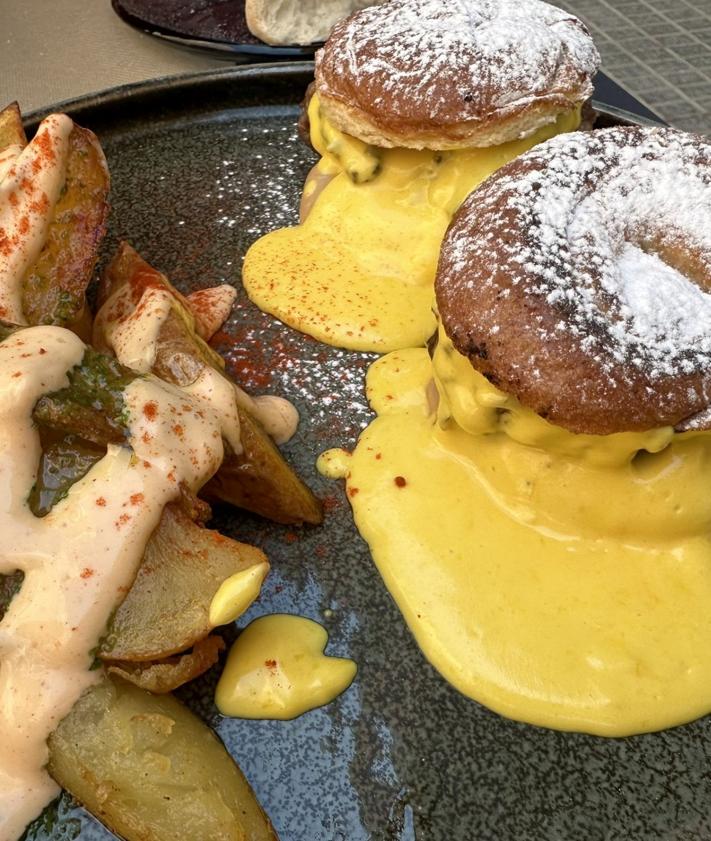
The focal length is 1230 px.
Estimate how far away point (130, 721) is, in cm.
23.6
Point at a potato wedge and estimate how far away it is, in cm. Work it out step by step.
Location: (182, 369)
Endpoints: (112, 261), (294, 521)
Apparent size = sqrt((294 - 112)^2 + (521 - 261)^2) = 317 px
Actual size ≈ 7.3 cm
Distance = focal length * actual size / apparent size = 1230 * 7.3 / 317 = 28.3 cm
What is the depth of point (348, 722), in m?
0.257
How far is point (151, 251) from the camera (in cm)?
36.2
